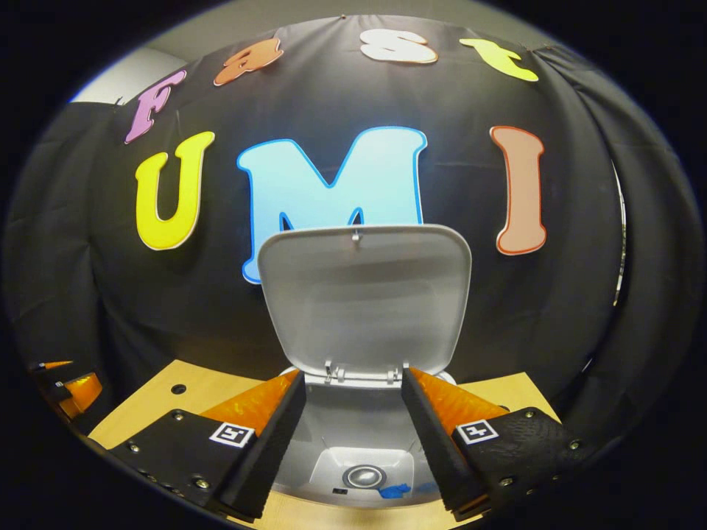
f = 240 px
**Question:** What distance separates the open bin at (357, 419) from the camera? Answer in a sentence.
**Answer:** The camera's distance to the open bin at (357, 419) comes out to 10.7 inches.

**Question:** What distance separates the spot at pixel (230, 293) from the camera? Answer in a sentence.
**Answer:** The camera's distance to the spot at pixel (230, 293) comes out to 17.8 inches.

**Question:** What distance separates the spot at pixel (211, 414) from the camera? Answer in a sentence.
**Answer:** The camera's distance to the spot at pixel (211, 414) comes out to 2.8 inches.

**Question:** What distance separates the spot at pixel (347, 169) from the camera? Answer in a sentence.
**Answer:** The camera's distance to the spot at pixel (347, 169) comes out to 14.1 inches.

